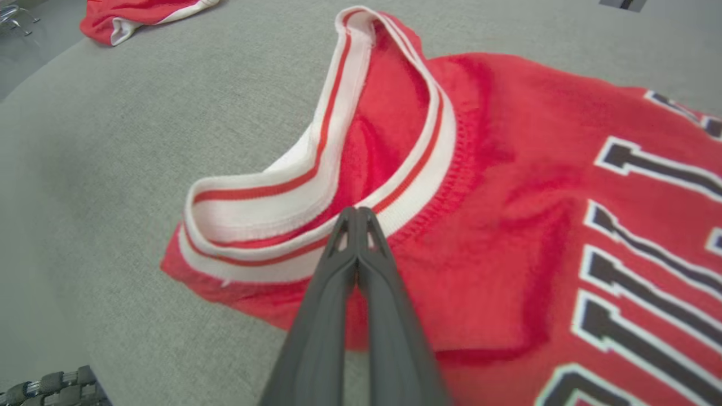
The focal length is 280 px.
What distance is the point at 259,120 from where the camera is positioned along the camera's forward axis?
0.19m

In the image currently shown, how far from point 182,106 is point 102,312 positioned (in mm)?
154

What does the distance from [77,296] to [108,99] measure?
0.18 m

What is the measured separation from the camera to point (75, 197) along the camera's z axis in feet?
0.65

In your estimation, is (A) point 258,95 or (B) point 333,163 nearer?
(B) point 333,163

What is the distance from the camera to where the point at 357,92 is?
0.15 meters

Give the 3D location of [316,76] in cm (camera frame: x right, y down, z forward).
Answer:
(-3.3, -9.3, 20.8)

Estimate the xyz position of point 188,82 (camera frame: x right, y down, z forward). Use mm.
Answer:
(-147, -101, 232)

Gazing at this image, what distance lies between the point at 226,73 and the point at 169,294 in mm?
179

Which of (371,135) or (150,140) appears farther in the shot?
(150,140)

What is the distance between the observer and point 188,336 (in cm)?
13.5

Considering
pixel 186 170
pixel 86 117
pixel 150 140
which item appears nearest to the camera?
pixel 186 170

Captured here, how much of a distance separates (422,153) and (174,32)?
0.33 meters

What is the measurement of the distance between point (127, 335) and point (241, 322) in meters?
0.07

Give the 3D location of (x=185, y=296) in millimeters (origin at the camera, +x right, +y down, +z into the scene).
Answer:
(-92, 52, 143)

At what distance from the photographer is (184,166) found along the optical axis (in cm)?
18.5

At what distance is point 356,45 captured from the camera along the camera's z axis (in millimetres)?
149

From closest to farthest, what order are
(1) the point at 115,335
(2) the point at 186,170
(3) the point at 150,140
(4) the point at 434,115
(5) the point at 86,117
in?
(4) the point at 434,115
(1) the point at 115,335
(2) the point at 186,170
(3) the point at 150,140
(5) the point at 86,117

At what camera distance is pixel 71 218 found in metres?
0.19

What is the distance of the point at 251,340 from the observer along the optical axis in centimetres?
12.7

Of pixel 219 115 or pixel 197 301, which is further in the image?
pixel 219 115

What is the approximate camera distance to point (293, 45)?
23.8 cm

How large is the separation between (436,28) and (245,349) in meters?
0.27
